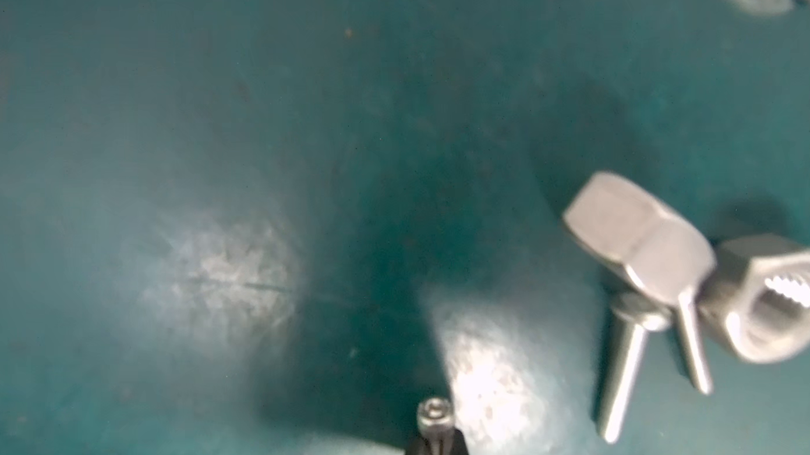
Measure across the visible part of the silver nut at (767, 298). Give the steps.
True size ≈ 2.4 cm
Edge pixels: (746, 361), (788, 240)
Size in the image = sqrt((788 - 746)^2 + (361 - 240)^2) = 128 px
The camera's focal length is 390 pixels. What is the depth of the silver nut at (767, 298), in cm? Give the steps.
Distance from the camera = focal length * true size / size in the image = 390 * 2.4 / 128 = 7.3 cm
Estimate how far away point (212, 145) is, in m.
0.071
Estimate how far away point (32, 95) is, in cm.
6.6
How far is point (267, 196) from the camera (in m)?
0.074
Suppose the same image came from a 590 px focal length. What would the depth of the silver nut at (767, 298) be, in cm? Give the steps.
Distance from the camera = focal length * true size / size in the image = 590 * 2.4 / 128 = 11.1 cm
